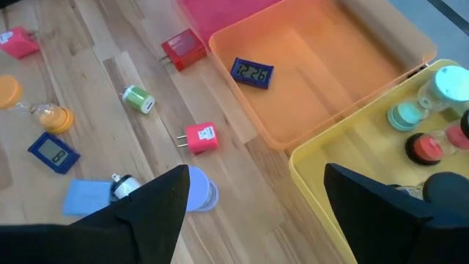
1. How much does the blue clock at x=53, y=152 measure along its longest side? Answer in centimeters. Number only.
6.8
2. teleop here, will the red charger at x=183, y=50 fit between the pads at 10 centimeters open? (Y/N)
Y
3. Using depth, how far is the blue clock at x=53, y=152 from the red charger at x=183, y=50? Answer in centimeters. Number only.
24.2
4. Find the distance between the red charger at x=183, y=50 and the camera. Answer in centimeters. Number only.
37.2
